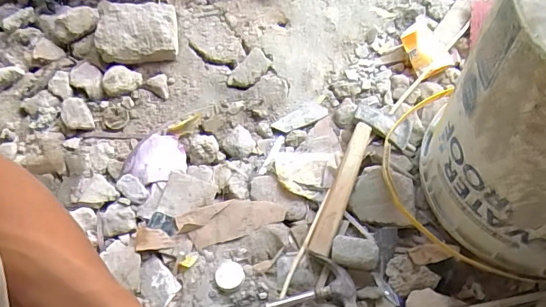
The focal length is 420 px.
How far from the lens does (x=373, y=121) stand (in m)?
0.704

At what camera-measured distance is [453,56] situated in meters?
0.793

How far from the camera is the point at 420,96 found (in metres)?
0.750

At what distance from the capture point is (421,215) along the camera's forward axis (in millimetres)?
661

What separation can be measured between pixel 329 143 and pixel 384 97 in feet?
0.476

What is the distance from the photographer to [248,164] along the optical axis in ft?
2.340

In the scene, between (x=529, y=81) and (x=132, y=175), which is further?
(x=132, y=175)

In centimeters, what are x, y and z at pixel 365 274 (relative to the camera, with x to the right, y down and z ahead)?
(13.1, 17.2, 59.4)

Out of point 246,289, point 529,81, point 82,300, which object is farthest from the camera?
point 246,289

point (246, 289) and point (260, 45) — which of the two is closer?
point (246, 289)

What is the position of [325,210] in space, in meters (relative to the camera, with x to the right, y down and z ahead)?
(0.080, 0.086, 0.634)

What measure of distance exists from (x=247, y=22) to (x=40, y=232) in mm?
633

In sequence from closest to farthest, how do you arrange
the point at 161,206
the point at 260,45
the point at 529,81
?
1. the point at 529,81
2. the point at 161,206
3. the point at 260,45

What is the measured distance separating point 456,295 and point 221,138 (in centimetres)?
44.6

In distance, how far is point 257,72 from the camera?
76.2 cm

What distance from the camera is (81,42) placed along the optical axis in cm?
79.9

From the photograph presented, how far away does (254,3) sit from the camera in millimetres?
854

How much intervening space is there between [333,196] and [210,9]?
46.5cm

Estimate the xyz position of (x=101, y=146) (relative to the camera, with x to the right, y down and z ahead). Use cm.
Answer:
(-29.9, -1.3, 72.8)

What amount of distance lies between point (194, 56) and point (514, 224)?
0.591 meters

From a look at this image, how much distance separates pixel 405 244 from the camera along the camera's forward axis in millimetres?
633

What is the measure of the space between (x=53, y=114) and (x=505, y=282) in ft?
2.598

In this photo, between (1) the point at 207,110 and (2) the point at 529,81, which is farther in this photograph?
(1) the point at 207,110
